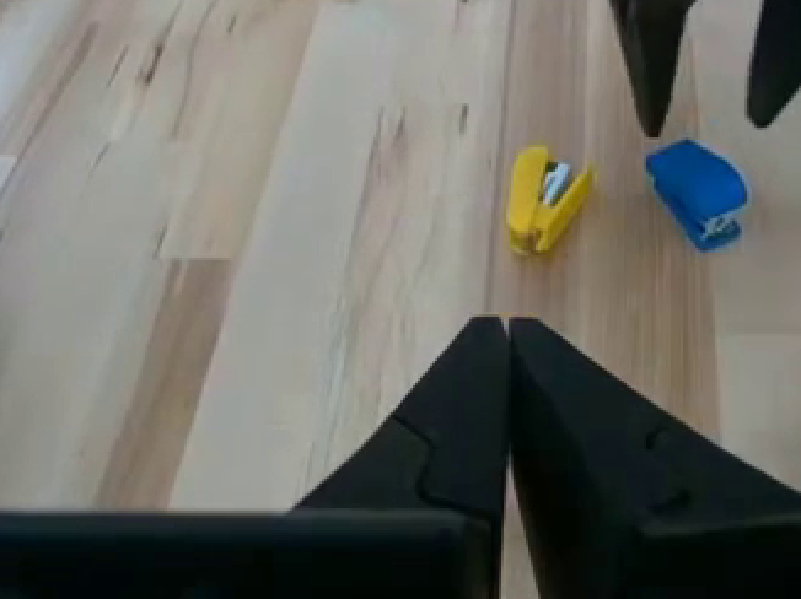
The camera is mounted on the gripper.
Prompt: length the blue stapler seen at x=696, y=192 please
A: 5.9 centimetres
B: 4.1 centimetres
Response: B

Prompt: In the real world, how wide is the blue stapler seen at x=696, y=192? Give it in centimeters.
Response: 2.7 centimetres.

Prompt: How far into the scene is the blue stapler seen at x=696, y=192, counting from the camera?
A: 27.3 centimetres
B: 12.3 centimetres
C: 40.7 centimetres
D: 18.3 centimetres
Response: A

